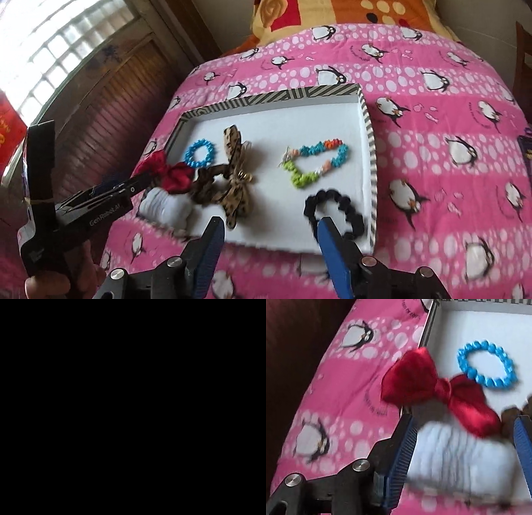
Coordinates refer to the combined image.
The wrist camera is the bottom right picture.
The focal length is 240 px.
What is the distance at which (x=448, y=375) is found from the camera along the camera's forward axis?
246mm

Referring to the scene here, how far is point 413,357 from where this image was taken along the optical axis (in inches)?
8.17

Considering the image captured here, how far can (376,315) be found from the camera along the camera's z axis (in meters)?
0.307

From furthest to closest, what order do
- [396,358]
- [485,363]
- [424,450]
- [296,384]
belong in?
[296,384] → [396,358] → [485,363] → [424,450]

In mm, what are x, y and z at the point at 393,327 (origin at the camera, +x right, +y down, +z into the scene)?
(-9, -99, 292)

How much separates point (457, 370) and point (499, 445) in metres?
0.104

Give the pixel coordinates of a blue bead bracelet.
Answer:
(486, 363)

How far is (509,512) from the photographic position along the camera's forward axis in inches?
6.91

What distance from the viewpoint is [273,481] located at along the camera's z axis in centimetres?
25.7

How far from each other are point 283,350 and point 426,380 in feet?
1.008

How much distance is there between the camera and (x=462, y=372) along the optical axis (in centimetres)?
24.1

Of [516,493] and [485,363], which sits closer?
[516,493]

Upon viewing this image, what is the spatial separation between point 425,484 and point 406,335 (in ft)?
0.603

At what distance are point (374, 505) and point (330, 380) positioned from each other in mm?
227

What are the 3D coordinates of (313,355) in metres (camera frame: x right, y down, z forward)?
(-0.182, -0.096, 0.466)

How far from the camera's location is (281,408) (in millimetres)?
409

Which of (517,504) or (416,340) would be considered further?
(416,340)

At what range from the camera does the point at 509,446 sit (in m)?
0.175

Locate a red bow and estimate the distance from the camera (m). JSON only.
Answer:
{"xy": [444, 394], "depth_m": 0.200}
